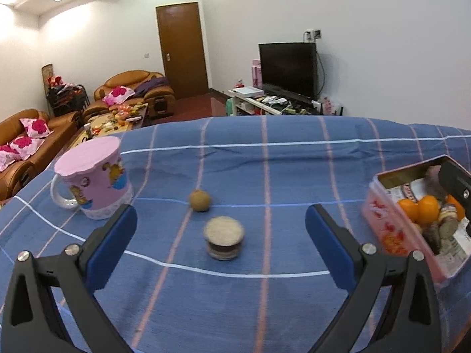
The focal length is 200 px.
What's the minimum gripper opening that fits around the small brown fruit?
Approx. 26 mm
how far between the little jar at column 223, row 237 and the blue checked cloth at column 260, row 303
Approx. 66 mm
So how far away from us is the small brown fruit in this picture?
Approx. 227 mm
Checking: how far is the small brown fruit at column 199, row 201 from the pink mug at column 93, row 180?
Approx. 128 mm
